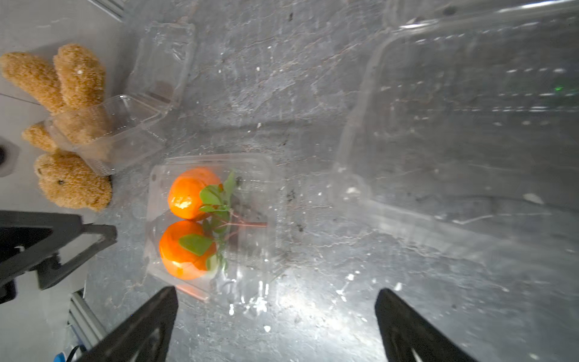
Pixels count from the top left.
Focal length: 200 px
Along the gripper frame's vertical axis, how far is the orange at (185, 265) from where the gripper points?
Down 0.073 m
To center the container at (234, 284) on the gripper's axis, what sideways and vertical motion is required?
Left 0.057 m, down 0.130 m
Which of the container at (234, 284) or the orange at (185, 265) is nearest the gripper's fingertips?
The orange
